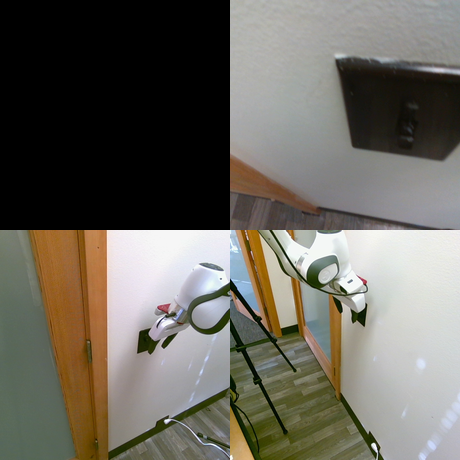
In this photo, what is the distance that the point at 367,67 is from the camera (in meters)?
0.137

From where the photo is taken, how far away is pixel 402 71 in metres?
0.135

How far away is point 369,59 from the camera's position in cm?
13.7

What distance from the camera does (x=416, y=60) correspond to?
5.24 inches

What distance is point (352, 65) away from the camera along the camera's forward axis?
0.452 feet

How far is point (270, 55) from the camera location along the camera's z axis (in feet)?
0.496

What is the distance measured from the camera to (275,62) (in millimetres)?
156

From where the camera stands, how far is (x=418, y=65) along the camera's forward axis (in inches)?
5.25
